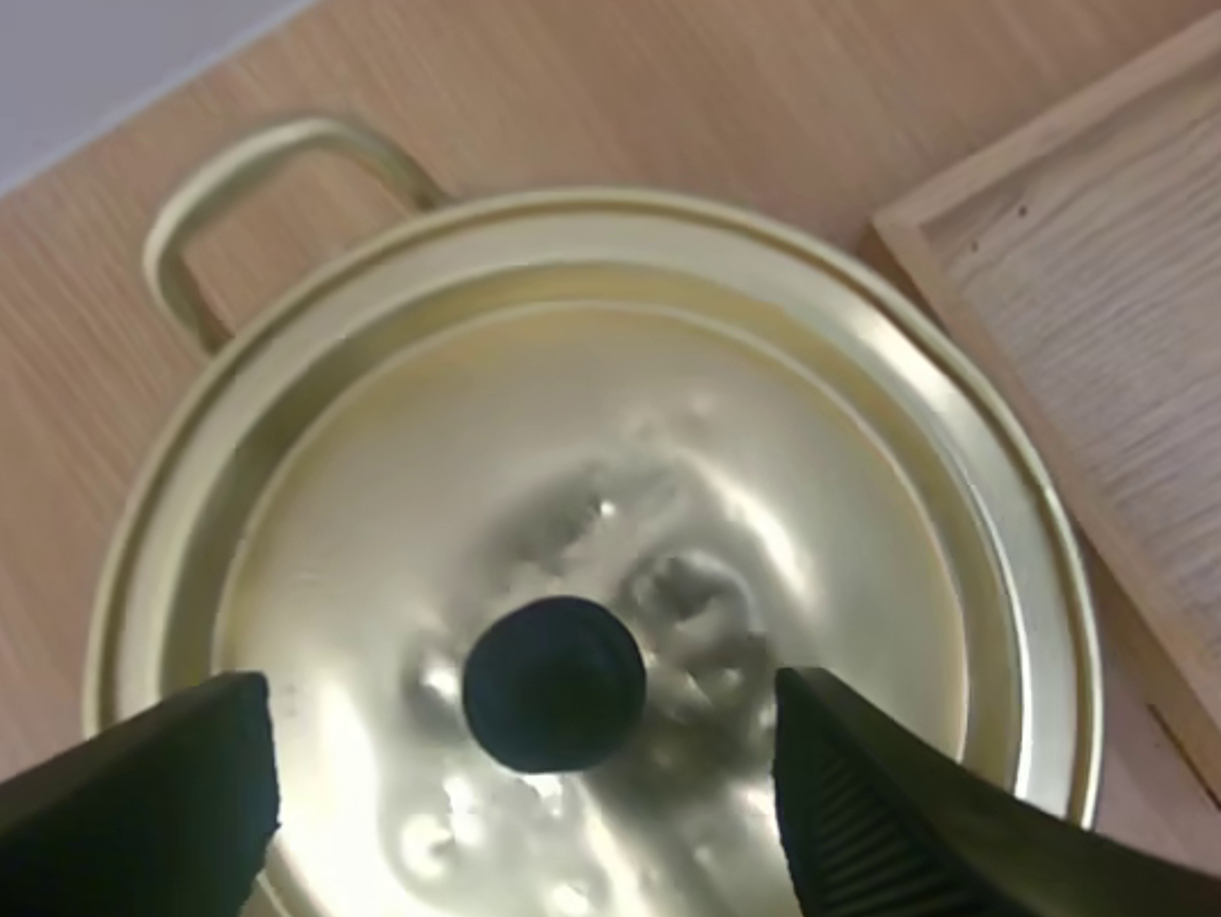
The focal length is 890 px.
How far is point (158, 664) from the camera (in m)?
0.16
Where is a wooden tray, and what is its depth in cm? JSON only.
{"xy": [1128, 261], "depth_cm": 21.6}
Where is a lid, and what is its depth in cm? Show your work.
Position in the image: (650, 405)
Edge pixels: (99, 611), (1087, 611)
Apparent size = 1087 − 99 = 988 px
Real size ≈ 17.2 cm
Distance from the camera = focal length × real size ÷ apparent size = 890 × 17.2 ÷ 988 = 15.5 cm
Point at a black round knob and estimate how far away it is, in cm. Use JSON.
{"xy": [552, 673], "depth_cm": 12.5}
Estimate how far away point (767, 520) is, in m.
0.15
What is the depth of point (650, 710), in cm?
14.5
